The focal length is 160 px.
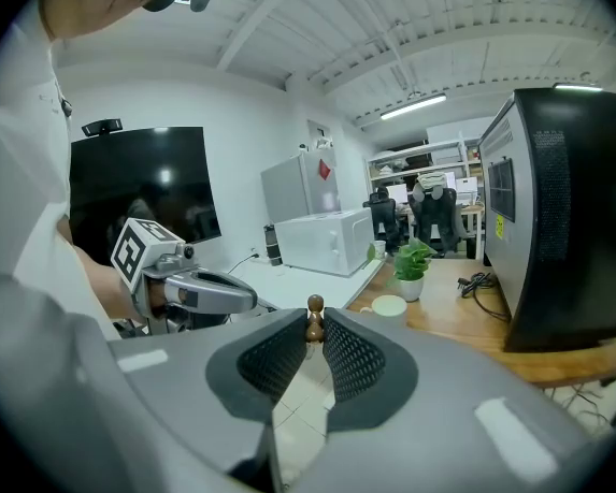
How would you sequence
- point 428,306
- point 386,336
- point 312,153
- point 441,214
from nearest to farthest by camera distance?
1. point 386,336
2. point 428,306
3. point 312,153
4. point 441,214

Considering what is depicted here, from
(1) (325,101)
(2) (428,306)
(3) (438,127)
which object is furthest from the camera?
(3) (438,127)

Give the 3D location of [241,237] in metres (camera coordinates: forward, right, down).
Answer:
(1.396, -0.592, -0.071)

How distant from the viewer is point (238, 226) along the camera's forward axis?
1.368 metres

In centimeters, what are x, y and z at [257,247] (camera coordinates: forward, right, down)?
(151.4, -47.8, 1.3)

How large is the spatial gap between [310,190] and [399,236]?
195.3 cm

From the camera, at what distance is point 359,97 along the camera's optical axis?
7.237ft

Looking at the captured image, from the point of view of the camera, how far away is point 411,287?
1.425ft

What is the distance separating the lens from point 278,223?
0.880 m

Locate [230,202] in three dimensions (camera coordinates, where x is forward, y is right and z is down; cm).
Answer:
(130.6, -67.1, -37.1)

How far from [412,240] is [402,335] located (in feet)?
1.650

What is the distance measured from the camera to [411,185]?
2.934 m

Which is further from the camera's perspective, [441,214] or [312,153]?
[441,214]

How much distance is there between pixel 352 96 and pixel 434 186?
2.386 metres

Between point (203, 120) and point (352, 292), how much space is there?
5.546ft

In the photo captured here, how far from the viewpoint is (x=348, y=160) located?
2.538 meters

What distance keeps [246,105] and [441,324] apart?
2154mm

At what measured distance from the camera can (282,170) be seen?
1.305m

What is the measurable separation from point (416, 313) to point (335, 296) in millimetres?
268

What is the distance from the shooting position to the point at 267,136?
1497 mm

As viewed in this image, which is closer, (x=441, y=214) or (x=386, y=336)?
(x=386, y=336)

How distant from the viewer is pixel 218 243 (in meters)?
1.250

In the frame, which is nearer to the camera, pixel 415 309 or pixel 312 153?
pixel 415 309
